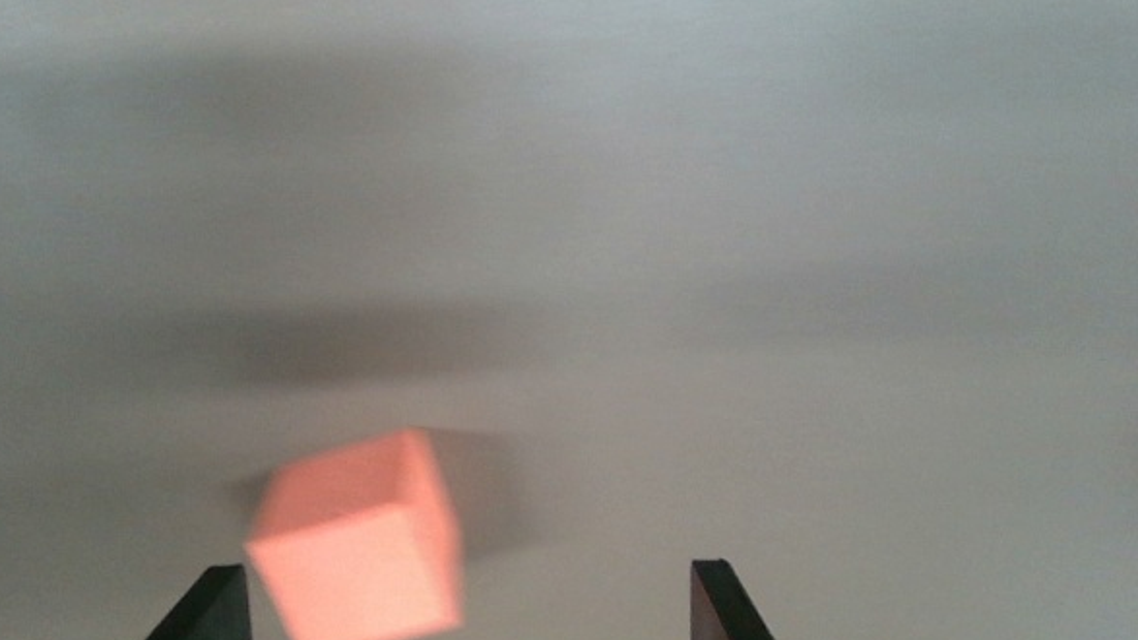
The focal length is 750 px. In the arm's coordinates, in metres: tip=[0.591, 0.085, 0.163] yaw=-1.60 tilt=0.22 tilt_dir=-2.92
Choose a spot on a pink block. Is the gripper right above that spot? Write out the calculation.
Pink block: at (355, 542)
Going straight down, the gripper lands at: (471, 316)
Error right in the picture ≈ -0.045 m
Error up in the picture ≈ -0.066 m
Picture right, in the arm's axes = (cos(yaw), sin(yaw)) = (cos(-1.60), sin(-1.60)) = (-0.029, -1.000)
Picture up, in the arm's axes = (-sin(yaw), cos(yaw)) = (1.000, -0.029)
Move = error right × picture right + error up × picture up = -0.045 × (-0.029, -1.000) + (-0.066) × (1.000, -0.029) = (-0.065, 0.047) m
New position = tip + move = (0.591, 0.085) + (-0.065, 0.047) = (0.526, 0.132) m
Distance to move = √((-0.065)² + 0.047²) = 0.080 m
Lined up (within 0.02 m)? 0.080 ≥ 0.02, so no
